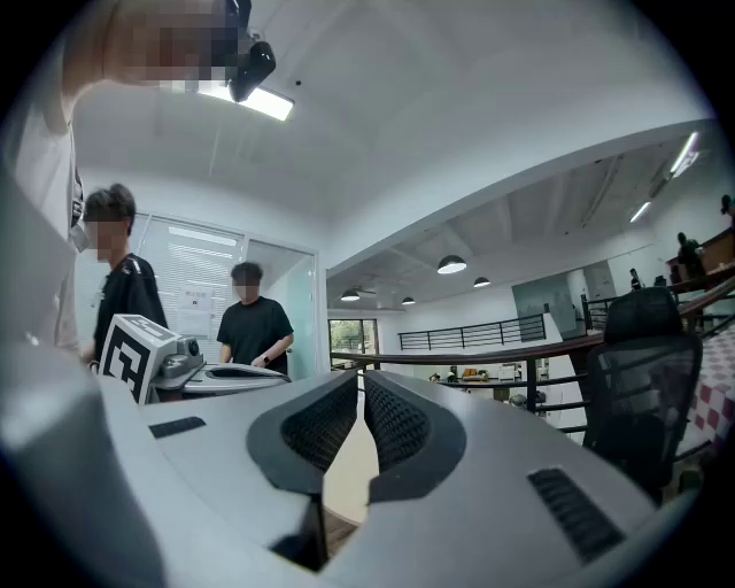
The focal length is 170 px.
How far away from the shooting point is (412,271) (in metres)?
6.739

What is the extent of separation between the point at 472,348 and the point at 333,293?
5788 millimetres

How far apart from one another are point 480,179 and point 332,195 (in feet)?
7.750

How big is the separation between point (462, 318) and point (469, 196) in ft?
20.902

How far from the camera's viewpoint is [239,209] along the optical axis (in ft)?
5.759

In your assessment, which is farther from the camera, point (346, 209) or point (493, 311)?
point (493, 311)

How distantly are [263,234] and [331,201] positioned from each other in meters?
1.362

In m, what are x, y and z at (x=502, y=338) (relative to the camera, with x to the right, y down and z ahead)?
(5.076, 1.805, 5.353)

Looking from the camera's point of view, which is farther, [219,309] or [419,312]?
[419,312]

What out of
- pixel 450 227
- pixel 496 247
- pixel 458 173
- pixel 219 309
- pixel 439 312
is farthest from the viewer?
pixel 439 312

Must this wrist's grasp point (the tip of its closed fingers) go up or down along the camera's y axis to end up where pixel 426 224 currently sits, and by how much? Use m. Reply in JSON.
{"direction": "up", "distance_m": 0.682}

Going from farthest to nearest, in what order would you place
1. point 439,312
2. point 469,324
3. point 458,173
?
point 439,312
point 469,324
point 458,173

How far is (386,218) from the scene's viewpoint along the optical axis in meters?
1.816

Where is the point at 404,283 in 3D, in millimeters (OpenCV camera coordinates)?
(1757, -296, 7666)

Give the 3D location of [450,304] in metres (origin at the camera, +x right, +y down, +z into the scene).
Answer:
(3.552, 0.637, 6.809)

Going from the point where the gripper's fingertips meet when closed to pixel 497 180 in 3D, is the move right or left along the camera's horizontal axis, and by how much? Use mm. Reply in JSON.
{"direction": "right", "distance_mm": 1005}

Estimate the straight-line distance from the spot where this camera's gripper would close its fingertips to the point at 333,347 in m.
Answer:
6.958

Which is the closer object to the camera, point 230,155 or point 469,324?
point 230,155

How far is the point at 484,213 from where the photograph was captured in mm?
3646

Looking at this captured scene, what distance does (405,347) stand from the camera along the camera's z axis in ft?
25.880

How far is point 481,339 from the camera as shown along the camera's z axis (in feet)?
19.231

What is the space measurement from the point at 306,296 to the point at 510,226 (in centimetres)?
573.0

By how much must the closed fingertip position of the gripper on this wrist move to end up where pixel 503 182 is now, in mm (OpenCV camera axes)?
(1057, -873, 882)

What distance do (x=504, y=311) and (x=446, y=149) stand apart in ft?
20.862

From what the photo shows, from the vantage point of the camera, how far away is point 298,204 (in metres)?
2.373

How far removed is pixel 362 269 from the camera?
20.428 ft

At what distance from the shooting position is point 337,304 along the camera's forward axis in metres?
6.130
